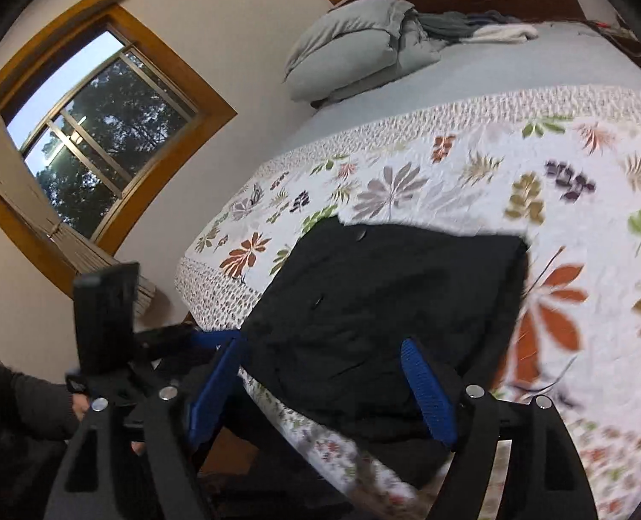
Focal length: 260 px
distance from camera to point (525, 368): 6 inches
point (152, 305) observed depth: 56 inches
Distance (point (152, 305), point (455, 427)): 70 inches
